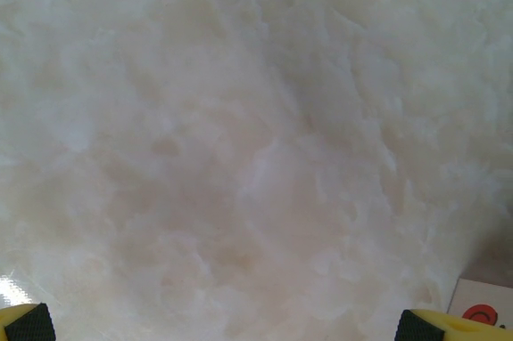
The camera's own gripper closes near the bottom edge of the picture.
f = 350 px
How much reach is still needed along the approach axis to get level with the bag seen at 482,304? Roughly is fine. 7 cm
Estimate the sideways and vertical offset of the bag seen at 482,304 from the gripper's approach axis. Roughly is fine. right 14 cm, down 6 cm
